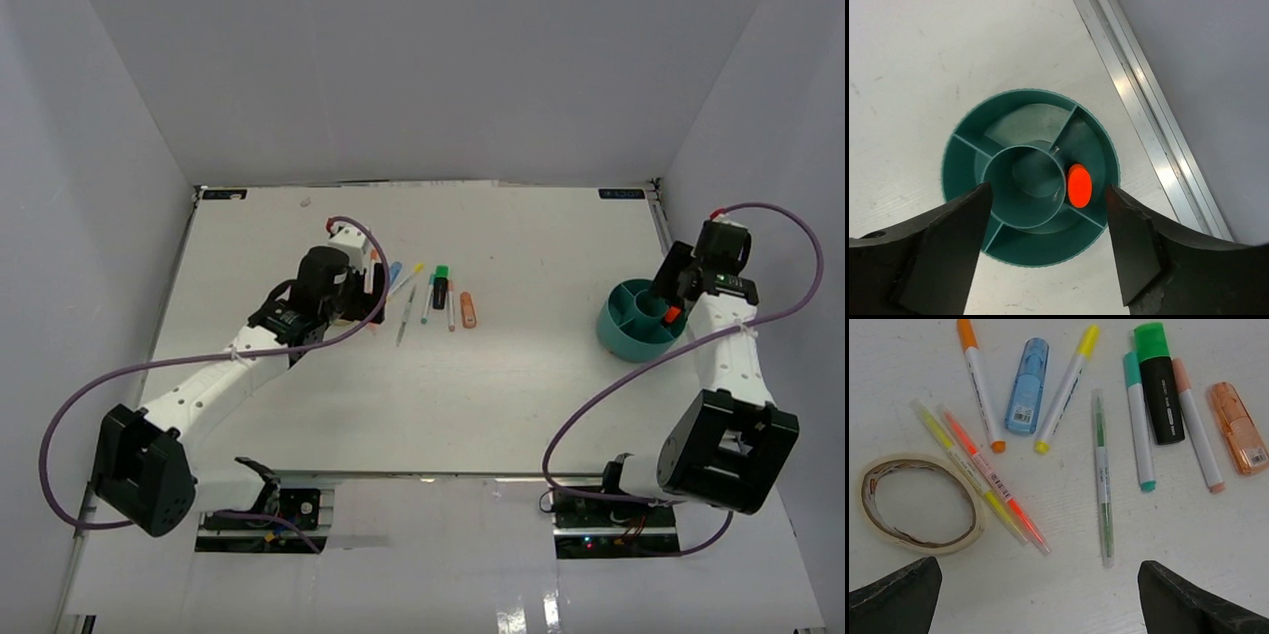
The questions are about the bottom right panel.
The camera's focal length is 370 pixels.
Straight-line range from the fingertips to the thin yellow pen seen at (967, 473): 175 mm.
The forward distance from the fingertips along the gripper's pointing direction to the thin pink pen seen at (997, 484) is 136 mm.
Measured from the fingertips, the thin green pen seen at (1103, 477) is 175 mm away.
Centering the tool tip on the stubby light blue highlighter seen at (1027, 385) calls for a sideways translation of 16 mm to the left.
The lateral offset of the thin pink pen seen at (997, 484) from the gripper fingertips is 39 mm to the left.
